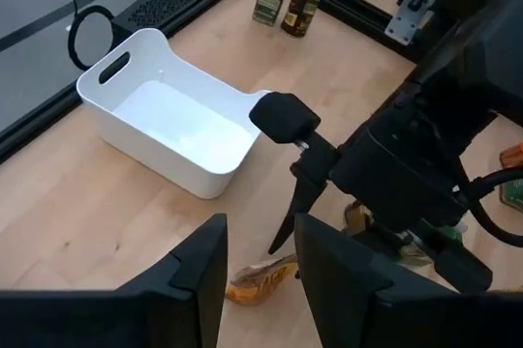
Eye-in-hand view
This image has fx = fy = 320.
- the white tray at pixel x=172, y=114 lateral offset from the jaws: Left by 8.9 centimetres
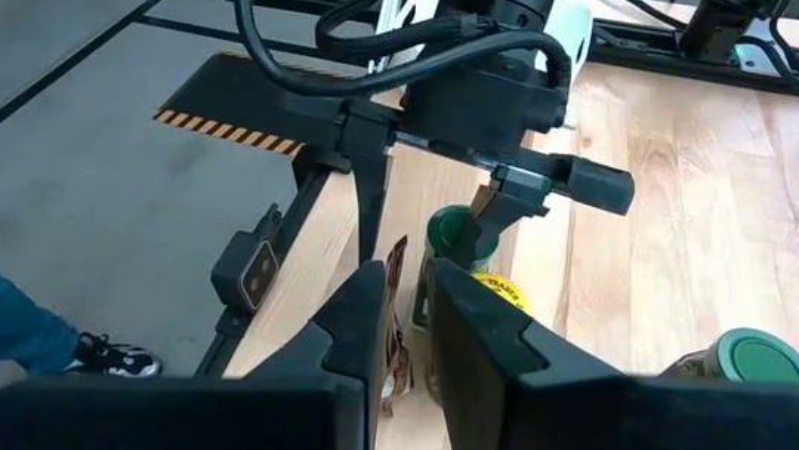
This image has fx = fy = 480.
- the green lid at pixel x=756, y=356 lateral offset from the jaws: Right by 19.2 centimetres
